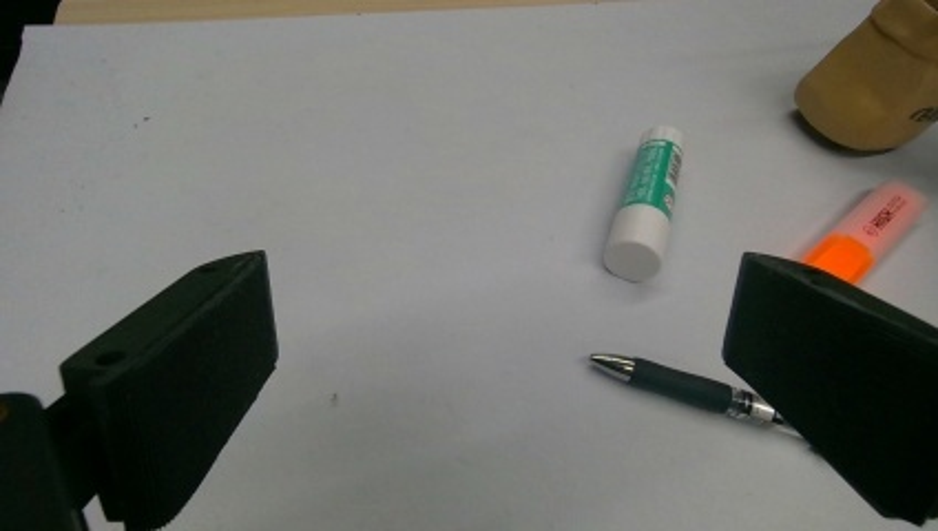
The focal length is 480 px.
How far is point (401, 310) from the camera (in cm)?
20.0
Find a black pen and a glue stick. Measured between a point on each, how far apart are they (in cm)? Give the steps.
Black pen: pixel (695, 390), depth ~ 18.6 cm
Glue stick: pixel (636, 242), depth ~ 20.9 cm
Offset across the image ~ 6.1 cm
Depth offset = 20.9 - 18.6 = 2.3 cm
Total distance = sqrt(offset across the image**2 + depth offset**2) = sqrt(6.1**2 + 2.3**2) = 6.5 cm
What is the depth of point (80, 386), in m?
0.055
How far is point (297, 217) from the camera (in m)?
0.222
